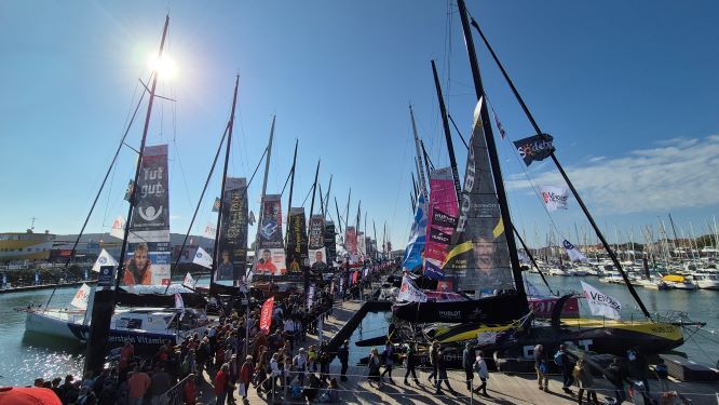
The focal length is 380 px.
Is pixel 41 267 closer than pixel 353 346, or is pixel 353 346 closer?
pixel 353 346

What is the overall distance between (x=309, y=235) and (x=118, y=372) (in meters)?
34.2

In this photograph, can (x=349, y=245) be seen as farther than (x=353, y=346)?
Yes

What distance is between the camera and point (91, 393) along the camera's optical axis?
902cm

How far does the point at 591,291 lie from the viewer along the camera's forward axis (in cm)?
1288

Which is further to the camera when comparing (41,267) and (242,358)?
(41,267)

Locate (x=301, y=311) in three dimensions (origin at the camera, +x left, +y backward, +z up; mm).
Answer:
(3459, -22984, -6530)

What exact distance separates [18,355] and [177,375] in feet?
62.8

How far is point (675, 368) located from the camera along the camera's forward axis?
1392 centimetres

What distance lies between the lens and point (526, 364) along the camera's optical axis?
1426 cm

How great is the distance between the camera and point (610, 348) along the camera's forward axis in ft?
46.6

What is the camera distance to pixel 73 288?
6800cm

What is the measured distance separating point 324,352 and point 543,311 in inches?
523

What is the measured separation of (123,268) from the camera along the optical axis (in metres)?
21.1

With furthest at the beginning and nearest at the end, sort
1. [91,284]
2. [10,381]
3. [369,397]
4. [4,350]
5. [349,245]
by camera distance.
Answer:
[91,284] → [349,245] → [4,350] → [10,381] → [369,397]

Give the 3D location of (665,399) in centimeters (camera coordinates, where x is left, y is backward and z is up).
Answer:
(-730, -916, -469)

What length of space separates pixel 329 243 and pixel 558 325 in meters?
46.6

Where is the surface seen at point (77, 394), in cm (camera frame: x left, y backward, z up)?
(727, -988, -495)

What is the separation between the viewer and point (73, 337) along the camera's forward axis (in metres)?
25.2

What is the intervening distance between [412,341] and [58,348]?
24.0 meters

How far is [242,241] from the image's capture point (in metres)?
27.1

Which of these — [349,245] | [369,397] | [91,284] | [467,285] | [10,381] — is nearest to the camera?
[369,397]

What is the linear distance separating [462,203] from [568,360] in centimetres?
662
